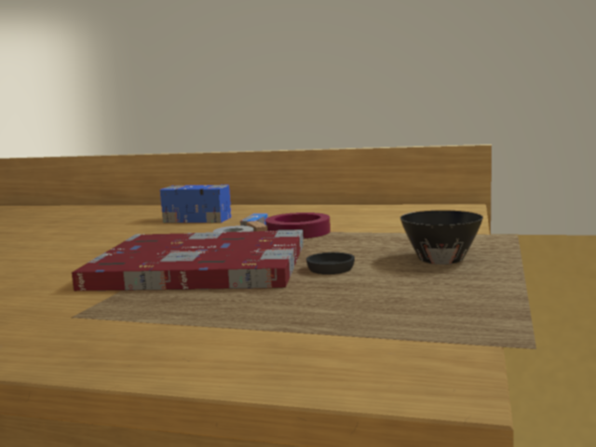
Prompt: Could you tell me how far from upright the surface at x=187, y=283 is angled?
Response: about 0°

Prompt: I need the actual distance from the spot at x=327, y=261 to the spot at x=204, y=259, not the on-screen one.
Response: about 0.160 m

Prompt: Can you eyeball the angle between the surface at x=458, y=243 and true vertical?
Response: about 25°

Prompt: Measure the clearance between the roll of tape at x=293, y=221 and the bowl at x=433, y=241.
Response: about 0.178 m

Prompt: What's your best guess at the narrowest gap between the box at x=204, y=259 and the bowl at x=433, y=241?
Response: about 0.141 m

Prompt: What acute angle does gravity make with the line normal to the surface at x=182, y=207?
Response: about 90°

